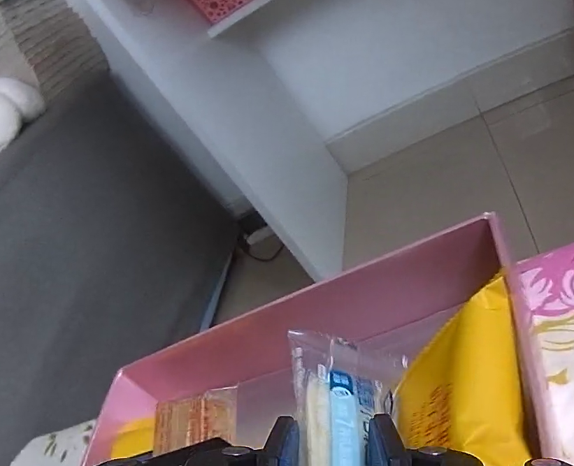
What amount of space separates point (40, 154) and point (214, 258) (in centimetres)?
42.4

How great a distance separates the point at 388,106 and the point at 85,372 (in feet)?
2.571

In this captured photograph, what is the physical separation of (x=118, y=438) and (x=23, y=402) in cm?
39.3

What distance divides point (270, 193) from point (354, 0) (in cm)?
44.9

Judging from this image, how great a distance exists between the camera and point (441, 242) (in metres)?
0.224

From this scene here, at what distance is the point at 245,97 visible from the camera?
0.856 m

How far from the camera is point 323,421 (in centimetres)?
11.9

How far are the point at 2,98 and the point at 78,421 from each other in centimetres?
50.5

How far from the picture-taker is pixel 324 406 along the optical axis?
0.121 metres

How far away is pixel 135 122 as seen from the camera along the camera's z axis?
99.8 cm

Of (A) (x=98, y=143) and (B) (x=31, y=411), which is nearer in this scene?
(B) (x=31, y=411)

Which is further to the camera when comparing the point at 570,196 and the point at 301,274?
the point at 301,274

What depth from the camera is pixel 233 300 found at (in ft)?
3.325

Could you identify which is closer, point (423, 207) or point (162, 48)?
point (162, 48)

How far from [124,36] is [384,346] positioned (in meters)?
0.550

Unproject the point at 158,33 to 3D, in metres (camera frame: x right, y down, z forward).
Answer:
(-0.185, -0.285, 0.690)

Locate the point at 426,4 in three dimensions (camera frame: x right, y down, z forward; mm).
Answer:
(260, -456, 930)

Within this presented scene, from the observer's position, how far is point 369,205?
1023 mm

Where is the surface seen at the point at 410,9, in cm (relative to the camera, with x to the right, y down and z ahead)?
(22.9, -44.6, 94.2)

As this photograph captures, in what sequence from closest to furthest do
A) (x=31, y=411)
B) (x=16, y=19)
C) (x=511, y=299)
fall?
(x=511, y=299) → (x=31, y=411) → (x=16, y=19)

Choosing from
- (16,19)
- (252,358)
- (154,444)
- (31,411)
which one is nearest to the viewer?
(154,444)

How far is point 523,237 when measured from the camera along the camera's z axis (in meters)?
0.711

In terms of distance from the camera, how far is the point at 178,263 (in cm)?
94.4
